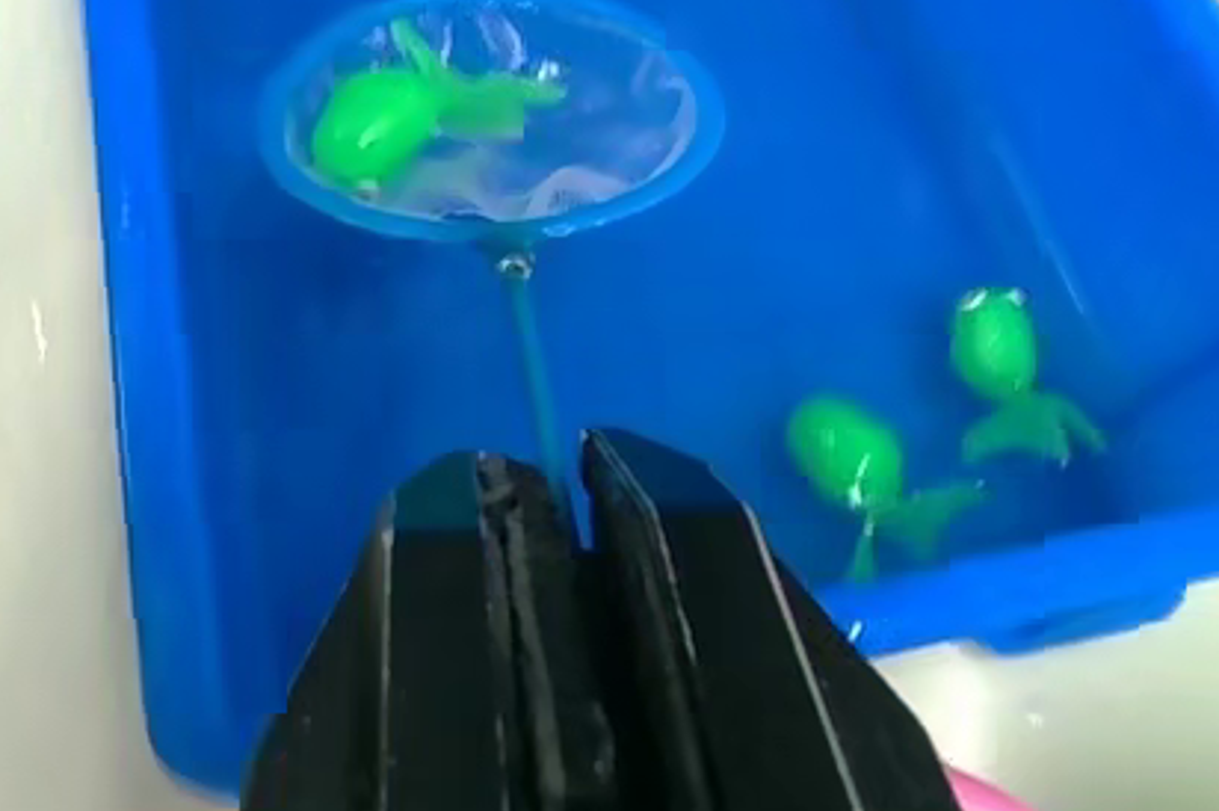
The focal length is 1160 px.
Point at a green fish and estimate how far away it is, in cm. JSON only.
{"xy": [992, 335], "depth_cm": 23.0}
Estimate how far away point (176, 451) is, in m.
0.16
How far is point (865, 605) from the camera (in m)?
0.16
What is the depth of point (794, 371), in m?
0.24
